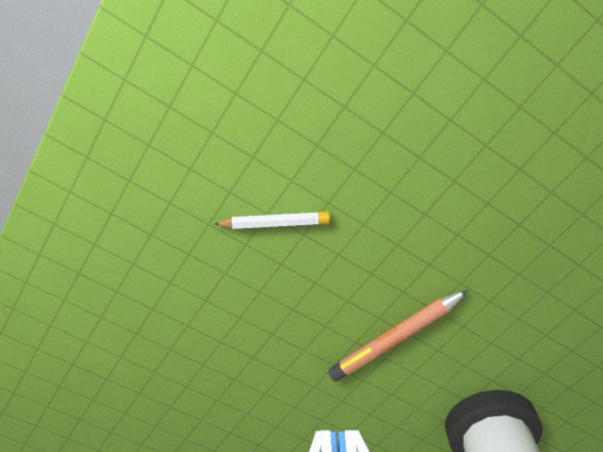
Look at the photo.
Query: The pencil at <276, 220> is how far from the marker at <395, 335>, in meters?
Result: 0.150 meters
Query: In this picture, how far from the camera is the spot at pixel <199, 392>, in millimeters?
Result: 495 millimeters
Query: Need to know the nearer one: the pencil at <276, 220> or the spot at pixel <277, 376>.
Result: The pencil at <276, 220>
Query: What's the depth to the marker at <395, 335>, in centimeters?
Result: 44.2 centimeters
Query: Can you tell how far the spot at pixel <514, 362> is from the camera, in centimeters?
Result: 47.3 centimeters
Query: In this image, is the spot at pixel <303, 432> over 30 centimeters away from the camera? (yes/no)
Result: Yes
